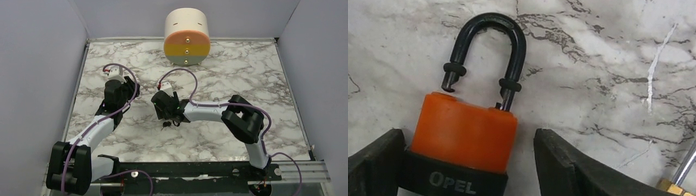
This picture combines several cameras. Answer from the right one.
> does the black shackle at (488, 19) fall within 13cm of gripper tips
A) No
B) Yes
B) Yes
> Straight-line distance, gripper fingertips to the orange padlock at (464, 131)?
1.8cm.
